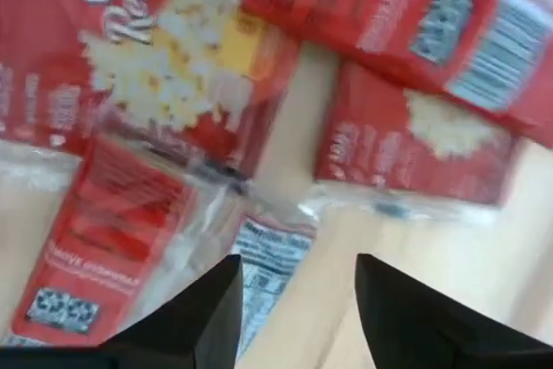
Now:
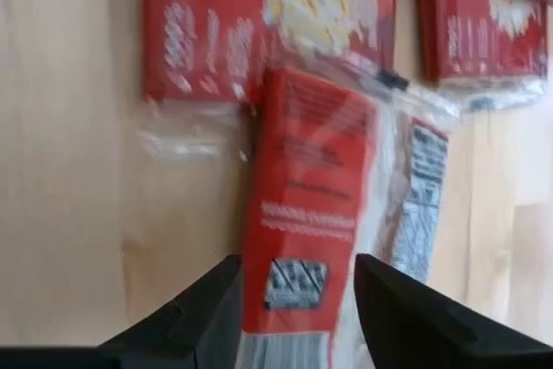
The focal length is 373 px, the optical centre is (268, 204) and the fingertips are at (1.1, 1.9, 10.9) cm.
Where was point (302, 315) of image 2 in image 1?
[66, 335]
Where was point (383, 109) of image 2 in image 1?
[201, 195]
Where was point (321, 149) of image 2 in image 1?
[111, 213]
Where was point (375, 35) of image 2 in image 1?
[237, 120]
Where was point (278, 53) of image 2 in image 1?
[103, 117]
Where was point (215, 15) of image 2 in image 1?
[36, 77]
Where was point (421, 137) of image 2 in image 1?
[253, 229]
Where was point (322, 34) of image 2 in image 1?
[160, 110]
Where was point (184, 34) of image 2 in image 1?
[2, 87]
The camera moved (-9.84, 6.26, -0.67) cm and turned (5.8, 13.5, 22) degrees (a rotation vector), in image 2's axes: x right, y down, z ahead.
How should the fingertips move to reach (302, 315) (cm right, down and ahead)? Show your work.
In image 1: (66, 335)
Lens distortion: small
Corrected for the turn = (66, 335) rotated by (-5.8, -13.5, -22) degrees = (11, 506)
Parallax in x = 11 - 302 = -291 px
Pixels from centre = 11 - 268 = -257 px
Depth = (focal length * move right - pixels from centre * move ahead) / parallax = (373 * (-9.84) - (-257) * (-0.67)) / (-291) = (-3670.32 - 172.19) / (-291) = -3842.51 / (-291) = 13.2 cm
Right of the camera = (x - centre x) * depth / focal length = (302 - 268) * 13.2 / 373 = 1.2 cm
Down from the camera = (y - centre y) * depth / focal length = (315 - 204) * 13.2 / 373 = 3.9 cm
From the fingertips = (right, down, depth) - fingertips = (1.2, 3.9, 13.2) - (1.1, 1.9, 10.9) = (0.1, 2.0, 2.3) cm
If I closed now, would that point be between the fingertips? no
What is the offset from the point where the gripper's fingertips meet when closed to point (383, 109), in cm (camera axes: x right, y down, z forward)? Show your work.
In image 1: (201, 195)
Lens distortion: small
Corrected for the turn = (201, 195) rotated by (-5.8, -13.5, -22) degrees = (115, 278)
Parallax in x = 115 - 383 = -268 px
Pixels from centre = 115 - 268 = -153 px
Depth = (focal length * move right - pixels from centre * move ahead) / parallax = (373 * (-9.84) - (-153) * (-0.67)) / (-268) = (-3670.32 - 102.51) / (-268) = -3772.83 / (-268) = 14.1 cm
Right of the camera = (x - centre x) * depth / focal length = (383 - 268) * 14.1 / 373 = 4.3 cm
Down from the camera = (y - centre y) * depth / focal length = (109 - 204) * 14.1 / 373 = -3.6 cm
From the fingertips = (right, down, depth) - fingertips = (4.3, -3.6, 14.1) - (1.1, 1.9, 10.9) = (3.2, -5.5, 3.2) cm
If I closed now, would that point be between the fingertips? no
